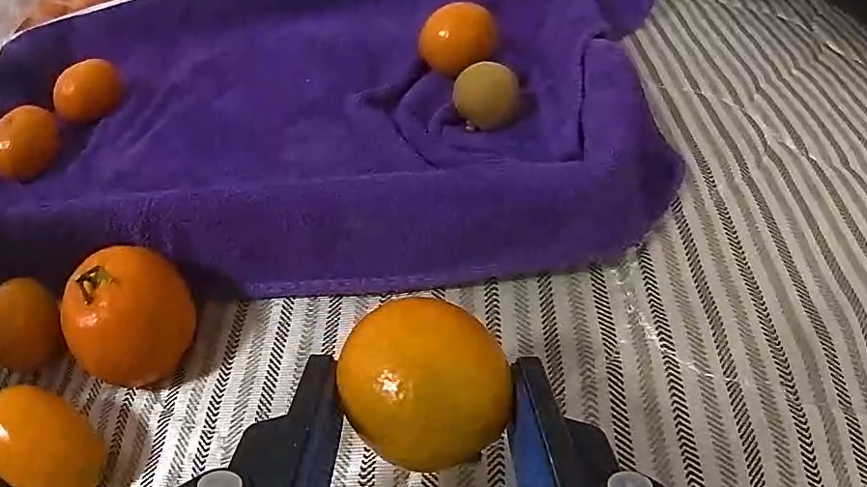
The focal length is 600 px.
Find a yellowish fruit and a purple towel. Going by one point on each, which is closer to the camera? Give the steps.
Yellowish fruit: at (486, 95), depth ≈ 21.0 cm
Purple towel: at (278, 145), depth ≈ 23.7 cm
Depths: 21.0 < 23.7
Closer to the camera: yellowish fruit
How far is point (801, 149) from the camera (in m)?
0.20
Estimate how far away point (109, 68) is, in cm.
28.5
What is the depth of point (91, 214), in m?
0.17
